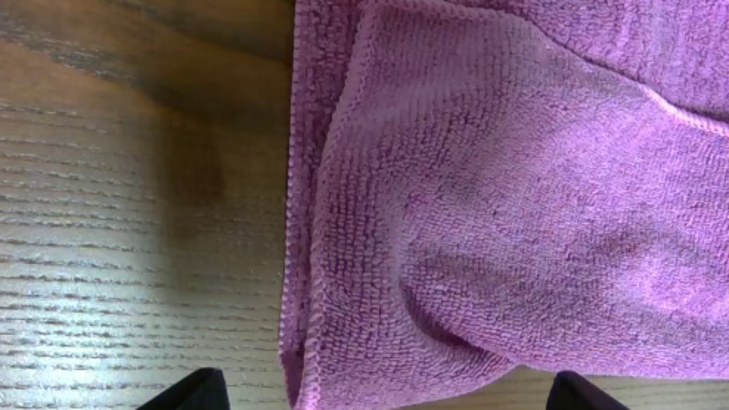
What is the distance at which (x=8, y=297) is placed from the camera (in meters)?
0.122

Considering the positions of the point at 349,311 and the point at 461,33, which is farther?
the point at 461,33

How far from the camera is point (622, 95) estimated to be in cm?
14.8

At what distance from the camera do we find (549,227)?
148 mm

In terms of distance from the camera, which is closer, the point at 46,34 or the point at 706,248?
the point at 46,34

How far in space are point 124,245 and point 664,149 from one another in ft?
0.565

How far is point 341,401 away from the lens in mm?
117

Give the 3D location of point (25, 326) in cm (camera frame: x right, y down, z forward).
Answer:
(-8.7, 3.1, 12.5)

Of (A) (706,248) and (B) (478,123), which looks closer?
(B) (478,123)

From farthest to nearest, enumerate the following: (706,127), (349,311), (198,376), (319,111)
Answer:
(706,127), (319,111), (349,311), (198,376)

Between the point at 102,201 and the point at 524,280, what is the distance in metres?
0.119

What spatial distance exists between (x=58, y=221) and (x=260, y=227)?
0.164 feet

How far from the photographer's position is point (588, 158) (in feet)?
0.489

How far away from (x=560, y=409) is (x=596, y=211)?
87 mm

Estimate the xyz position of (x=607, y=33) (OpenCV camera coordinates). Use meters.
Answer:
(0.078, -0.055, 0.151)

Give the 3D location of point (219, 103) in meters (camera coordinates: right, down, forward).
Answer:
(-0.038, -0.027, 0.129)

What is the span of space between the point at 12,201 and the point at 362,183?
3.35 inches

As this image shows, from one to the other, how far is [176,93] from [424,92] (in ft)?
0.210

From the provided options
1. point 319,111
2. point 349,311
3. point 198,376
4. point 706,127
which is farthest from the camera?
point 706,127

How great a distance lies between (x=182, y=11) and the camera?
4.82 inches

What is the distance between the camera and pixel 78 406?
0.433ft

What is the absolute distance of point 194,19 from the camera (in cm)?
12.4

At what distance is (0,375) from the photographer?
4.91 inches
